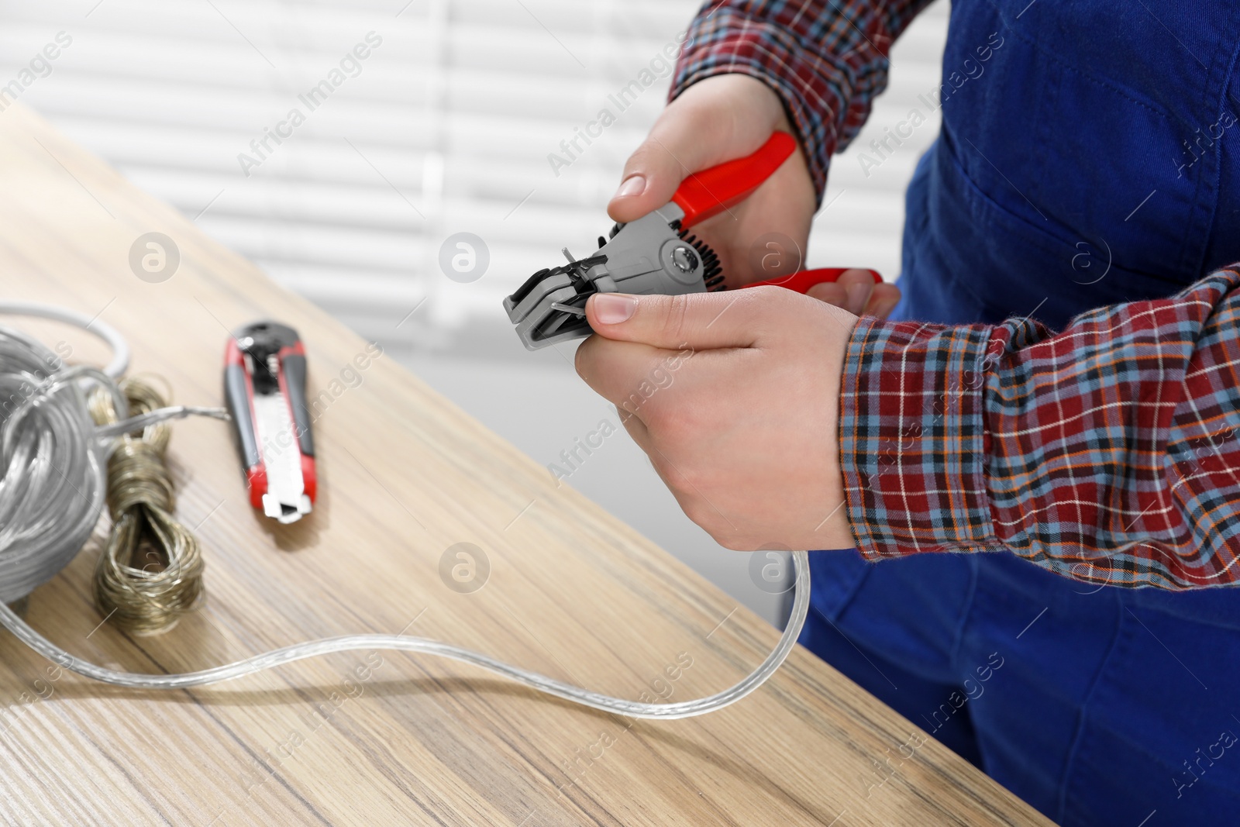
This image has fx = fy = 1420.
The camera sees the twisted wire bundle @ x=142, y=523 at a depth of 67.7 cm.
